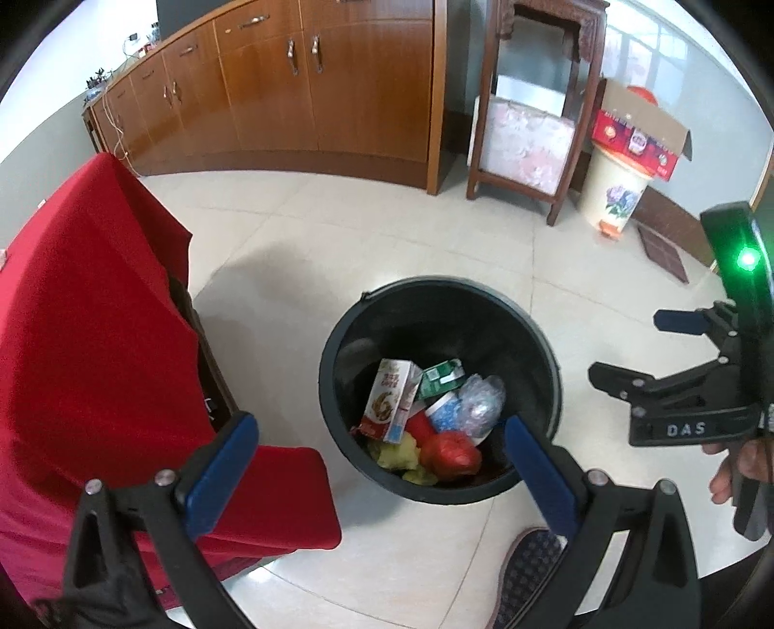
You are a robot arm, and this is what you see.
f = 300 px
What is the length of the small carton at (393,392) at its widest or tallest, whichever is longer? (in m)

My estimate is 0.109 meters.

Before I do anything, I need to know how wide the small carton at (393,392) is. (in m)

It's about 0.057 meters across.

